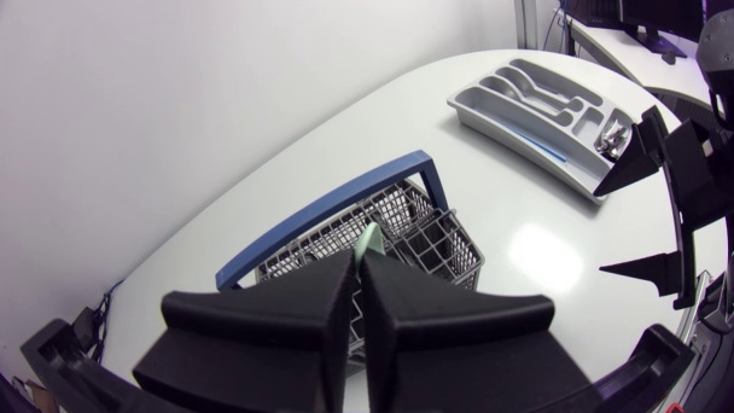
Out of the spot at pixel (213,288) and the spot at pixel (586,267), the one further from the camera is the spot at pixel (213,288).
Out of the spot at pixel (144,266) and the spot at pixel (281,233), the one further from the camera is the spot at pixel (144,266).
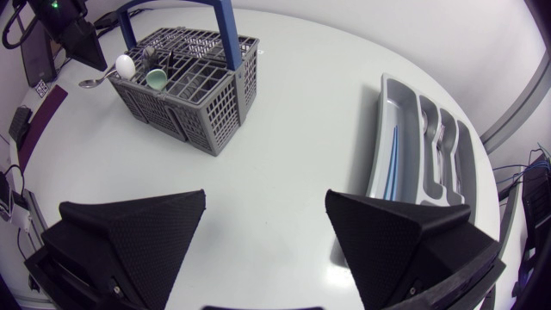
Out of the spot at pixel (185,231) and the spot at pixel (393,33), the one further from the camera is the spot at pixel (393,33).
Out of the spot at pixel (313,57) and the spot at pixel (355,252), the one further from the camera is the spot at pixel (313,57).
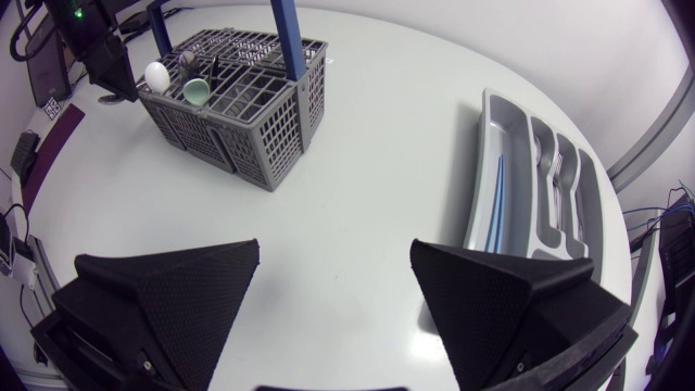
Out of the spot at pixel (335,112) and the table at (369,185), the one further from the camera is the spot at pixel (335,112).
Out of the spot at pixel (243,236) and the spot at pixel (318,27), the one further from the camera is the spot at pixel (318,27).
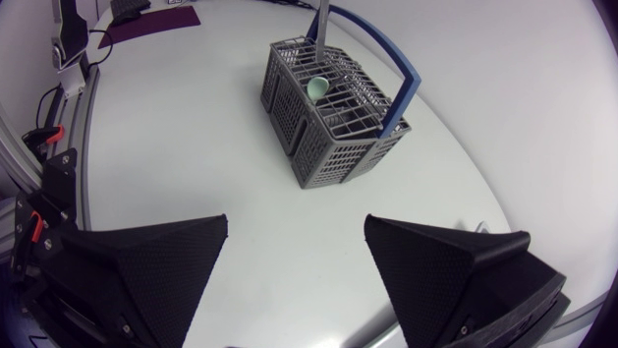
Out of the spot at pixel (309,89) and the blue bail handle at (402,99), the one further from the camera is the spot at pixel (309,89).
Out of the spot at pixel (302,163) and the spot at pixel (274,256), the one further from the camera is the spot at pixel (302,163).
